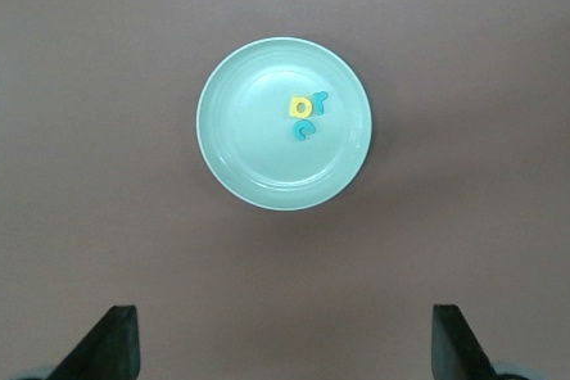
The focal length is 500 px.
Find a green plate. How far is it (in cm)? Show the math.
Position in the image: (276, 166)
Edge pixels: (222, 62), (345, 186)
Apparent span = sqrt((345 - 222)^2 + (186 - 62)^2) = 175 px
Real span: about 19.9 cm
Depth = focal length * real span / apparent span = 500 * 19.9 / 175 = 56.9 cm
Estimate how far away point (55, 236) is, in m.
0.616
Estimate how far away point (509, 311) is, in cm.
61.8
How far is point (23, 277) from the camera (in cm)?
62.5
